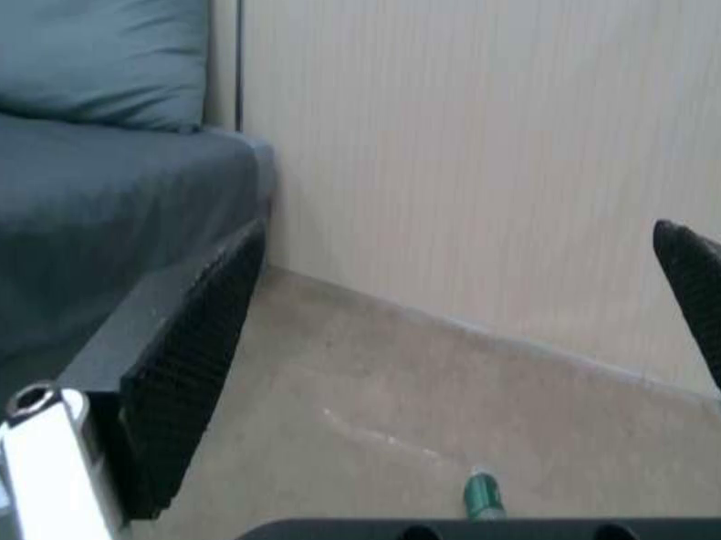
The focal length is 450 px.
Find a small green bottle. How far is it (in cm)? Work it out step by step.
Pixel: (483, 502)
Opposite edges: (464, 498), (498, 490)
Apparent size = sqrt((498 - 464)^2 + (498 - 490)^2) = 35 px
Real size ≈ 4.9 cm
Distance = focal length * real size / apparent size = 450 * 4.9 / 35 = 63.0 cm
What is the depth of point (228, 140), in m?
1.107
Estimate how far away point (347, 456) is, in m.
0.745
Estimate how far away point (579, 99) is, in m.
0.971
